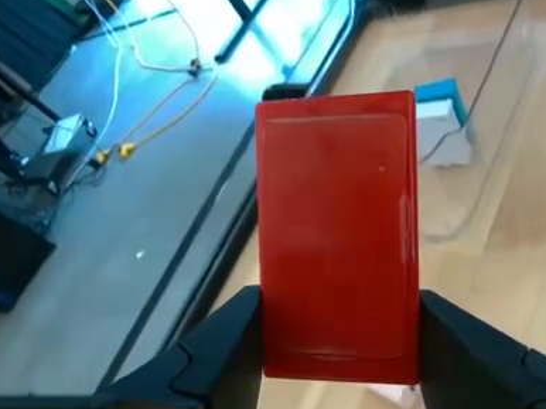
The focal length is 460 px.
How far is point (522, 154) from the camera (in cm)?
37.7
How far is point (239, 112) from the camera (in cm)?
242.4
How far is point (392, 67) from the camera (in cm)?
53.0
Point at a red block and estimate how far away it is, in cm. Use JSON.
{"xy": [337, 162], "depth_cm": 9.6}
